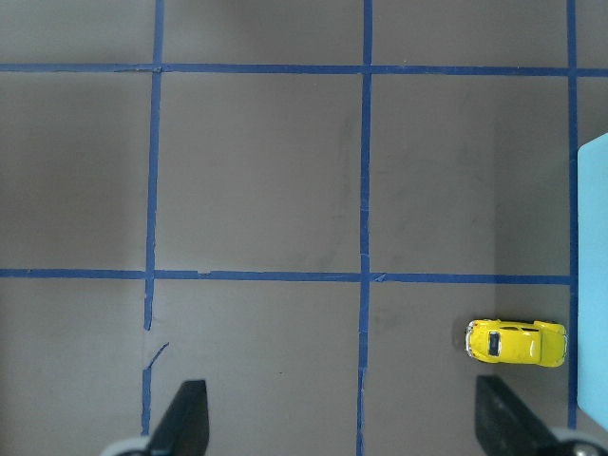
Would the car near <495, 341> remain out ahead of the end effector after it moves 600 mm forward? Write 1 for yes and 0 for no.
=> 0
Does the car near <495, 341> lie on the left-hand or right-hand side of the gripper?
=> Right.
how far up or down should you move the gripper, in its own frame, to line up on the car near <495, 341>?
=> Down 91 mm.
